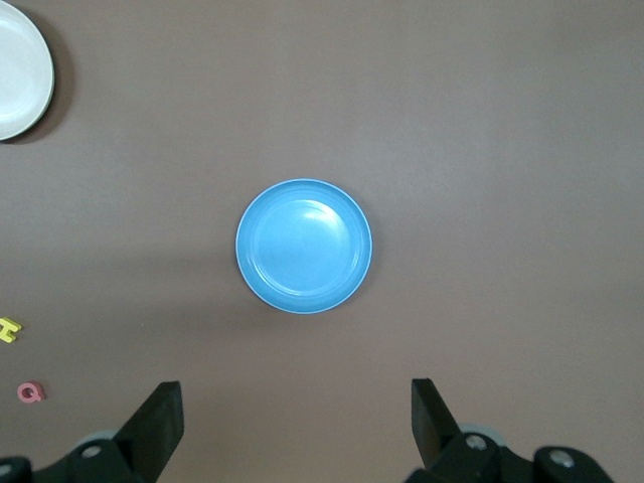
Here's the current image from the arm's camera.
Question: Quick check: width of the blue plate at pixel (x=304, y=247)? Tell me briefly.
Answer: In reality, the blue plate at pixel (x=304, y=247) is 198 millimeters wide.

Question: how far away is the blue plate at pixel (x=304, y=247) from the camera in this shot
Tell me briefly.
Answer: The z-distance from the camera to the blue plate at pixel (x=304, y=247) is 583 millimeters.

